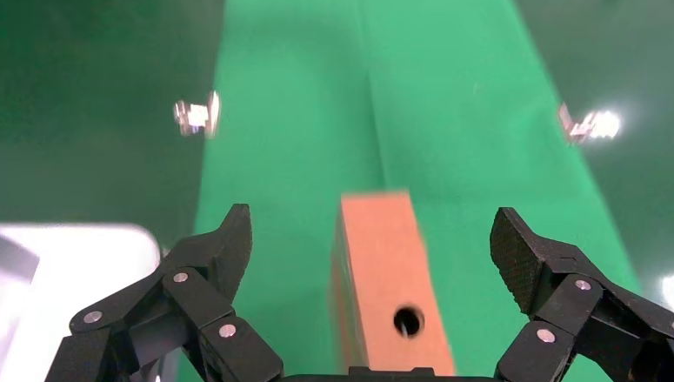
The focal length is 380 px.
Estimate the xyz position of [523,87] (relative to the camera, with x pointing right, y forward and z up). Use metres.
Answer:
(0.343, 0.681, 0.189)

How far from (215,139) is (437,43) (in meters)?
0.46

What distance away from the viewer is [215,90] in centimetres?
71.0

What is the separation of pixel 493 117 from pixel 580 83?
0.651 ft

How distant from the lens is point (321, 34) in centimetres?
76.7

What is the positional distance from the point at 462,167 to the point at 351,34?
14.18 inches

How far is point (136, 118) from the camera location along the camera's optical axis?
0.69 metres

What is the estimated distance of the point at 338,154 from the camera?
628 mm

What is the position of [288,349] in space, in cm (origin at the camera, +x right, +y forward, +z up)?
(-6.2, 48.4, -20.3)

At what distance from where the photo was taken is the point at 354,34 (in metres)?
0.76

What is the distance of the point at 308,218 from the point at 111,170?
34.7cm

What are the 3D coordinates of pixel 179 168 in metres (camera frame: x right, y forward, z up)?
(-0.258, 0.633, 0.037)

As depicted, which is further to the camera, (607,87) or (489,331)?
(607,87)

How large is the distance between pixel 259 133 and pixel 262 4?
13.63 inches

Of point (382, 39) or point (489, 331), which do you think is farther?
point (382, 39)

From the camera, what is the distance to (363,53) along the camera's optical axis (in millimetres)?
734

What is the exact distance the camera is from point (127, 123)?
68.8 cm

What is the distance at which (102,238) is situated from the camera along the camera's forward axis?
58.5cm

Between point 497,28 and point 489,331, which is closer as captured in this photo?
point 489,331

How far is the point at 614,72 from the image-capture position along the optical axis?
69.6cm

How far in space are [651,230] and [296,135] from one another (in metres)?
0.57
